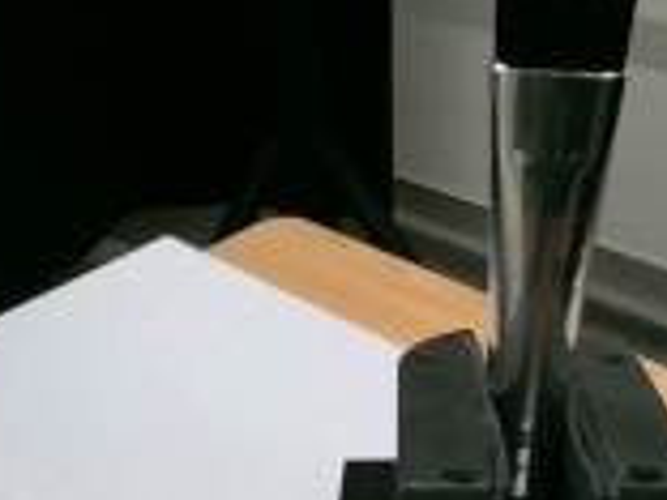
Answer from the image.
Depth estimate for the spot at [476, 121], please.
Its depth is about 1.70 meters.
Depth estimate for the spot at [660, 228], please.
Its depth is about 1.53 meters.
Depth estimate for the spot at [553, 399], please.
Its depth is about 0.09 meters.
Depth estimate for the spot at [352, 386], please.
Its depth is about 0.47 meters.
